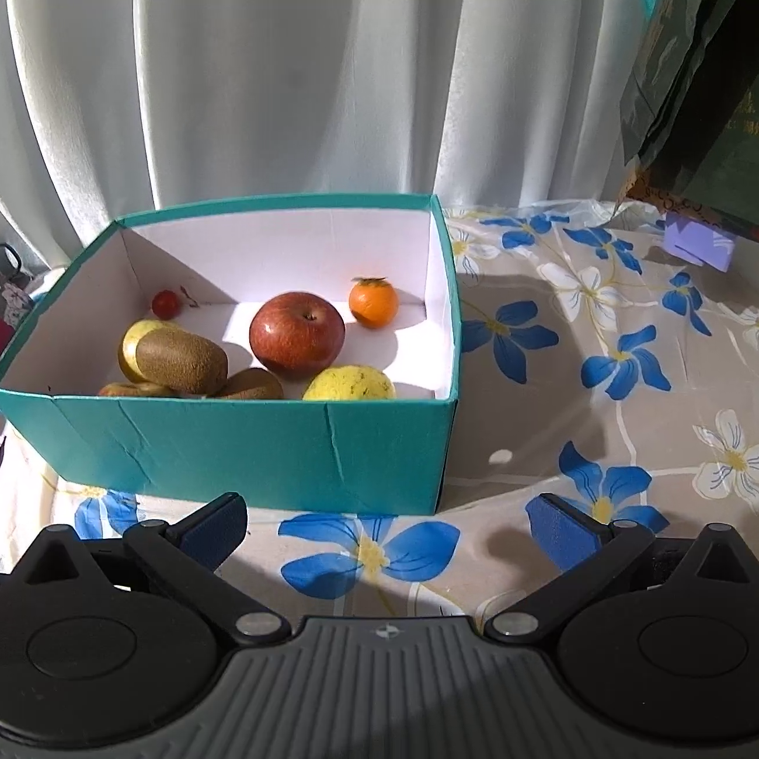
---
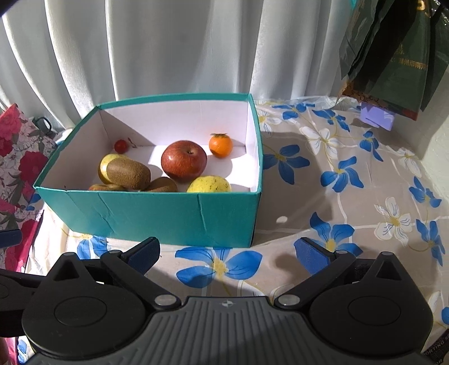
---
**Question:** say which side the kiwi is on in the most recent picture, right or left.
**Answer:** left

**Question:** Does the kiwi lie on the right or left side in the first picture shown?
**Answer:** left

